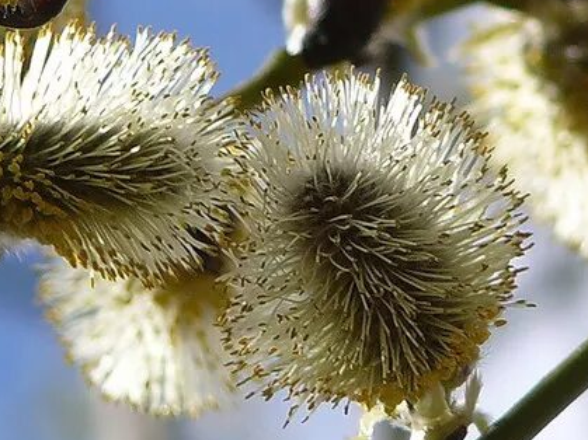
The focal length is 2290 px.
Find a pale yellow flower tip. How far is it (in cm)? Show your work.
Pixel: (368, 247)
Opposite edges: (340, 401), (402, 81)
Apparent size = √((402 − 340)² + (401 − 81)²) = 326 px
Actual size ≈ 2.5 cm
Depth = focal length × actual size ÷ apparent size = 2290 × 2.5 ÷ 326 = 17.6 cm
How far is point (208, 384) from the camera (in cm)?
20.9
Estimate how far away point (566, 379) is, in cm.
17.3
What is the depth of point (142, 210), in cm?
17.1
